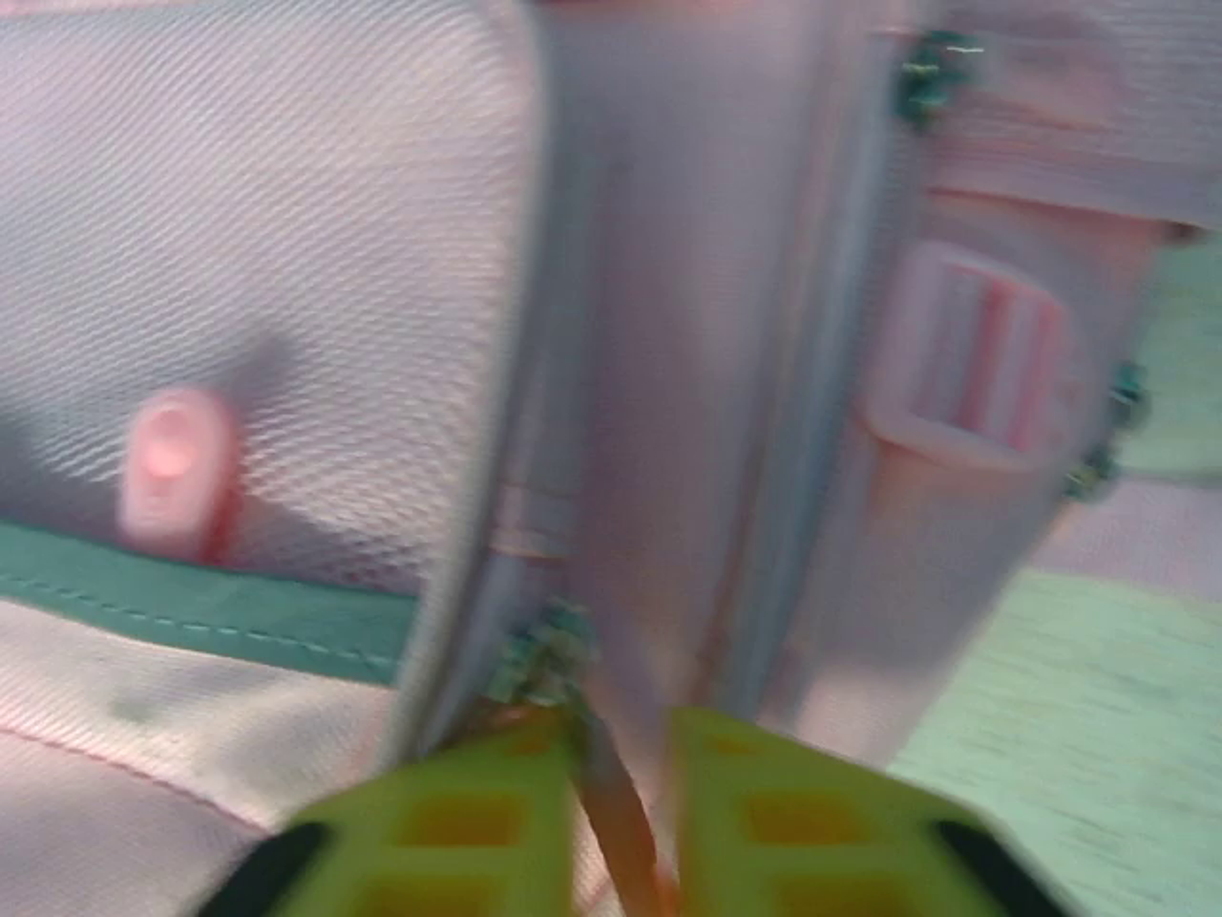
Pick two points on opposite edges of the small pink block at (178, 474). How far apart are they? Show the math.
True size ≈ 2.7 cm
Endpoints: (165, 557), (193, 389)
Apparent size = sqrt((193 - 165)^2 + (557 - 389)^2) = 170 px
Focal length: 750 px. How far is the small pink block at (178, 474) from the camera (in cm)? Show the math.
Depth = focal length * true size / apparent size = 750 * 2.7 / 170 = 11.9 cm
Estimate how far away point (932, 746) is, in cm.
18.5
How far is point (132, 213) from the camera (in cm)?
13.0
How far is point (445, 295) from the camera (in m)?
0.112
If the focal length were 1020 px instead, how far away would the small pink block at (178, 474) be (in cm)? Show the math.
Depth = focal length * true size / apparent size = 1020 * 2.7 / 170 = 16.2 cm
